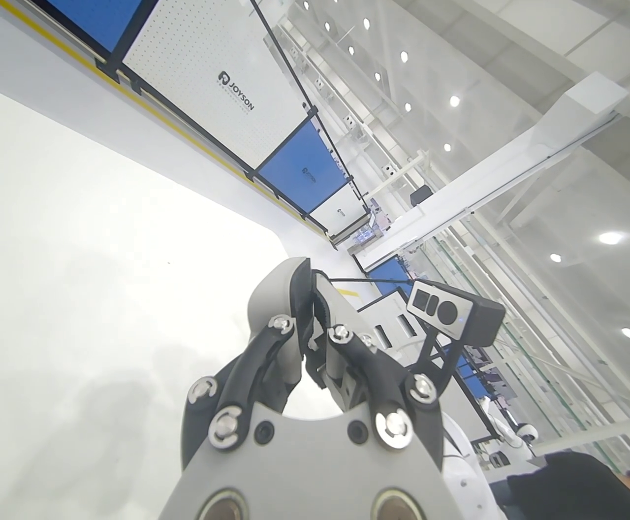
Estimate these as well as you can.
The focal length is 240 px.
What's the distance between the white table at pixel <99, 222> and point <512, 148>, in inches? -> Approximately 151.5 inches.
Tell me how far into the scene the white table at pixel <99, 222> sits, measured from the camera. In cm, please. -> 28.2 centimetres.
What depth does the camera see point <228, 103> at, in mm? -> The camera is 1802 millimetres from point <228, 103>.
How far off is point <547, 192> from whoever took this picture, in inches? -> Estimated at 122.6 inches.
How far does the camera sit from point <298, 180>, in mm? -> It's 2759 millimetres away.
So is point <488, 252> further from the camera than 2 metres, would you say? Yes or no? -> Yes.
